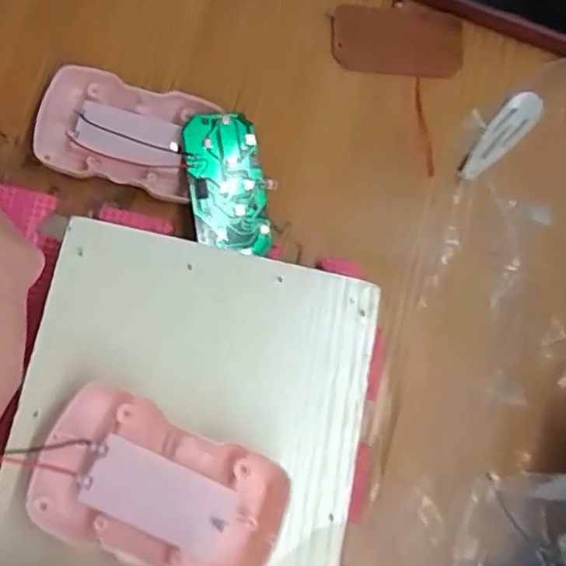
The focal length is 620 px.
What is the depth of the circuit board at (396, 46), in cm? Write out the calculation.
Opposite edges: (331, 38), (463, 42)
True size ~ 7.5 cm
Size in the image = sqrt((463 - 331)**2 + (42 - 38)**2) = 132 px
Depth = focal length * true size / size in the image = 620 * 7.5 / 132 = 35.2 cm
